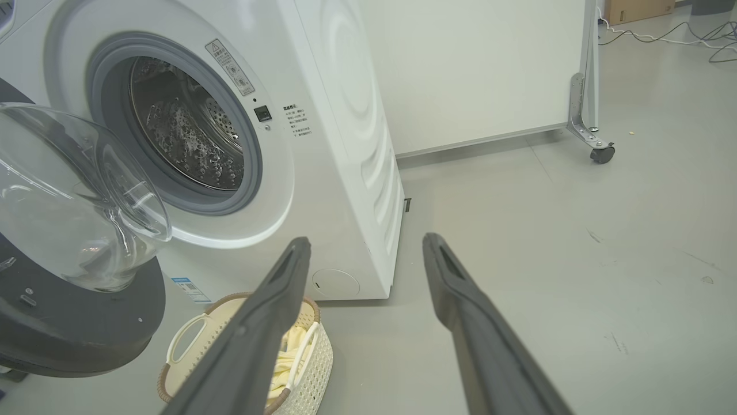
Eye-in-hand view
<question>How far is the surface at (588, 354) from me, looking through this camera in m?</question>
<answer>0.462 m</answer>
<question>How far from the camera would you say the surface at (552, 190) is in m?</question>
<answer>0.820 m</answer>
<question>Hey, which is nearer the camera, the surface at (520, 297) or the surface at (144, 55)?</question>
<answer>the surface at (144, 55)</answer>
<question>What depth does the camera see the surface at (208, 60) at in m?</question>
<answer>0.407 m</answer>
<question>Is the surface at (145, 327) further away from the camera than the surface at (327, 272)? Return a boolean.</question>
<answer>false</answer>
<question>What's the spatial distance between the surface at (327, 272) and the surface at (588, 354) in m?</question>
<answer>0.490 m</answer>
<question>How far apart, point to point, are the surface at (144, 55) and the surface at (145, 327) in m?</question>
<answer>0.396 m</answer>
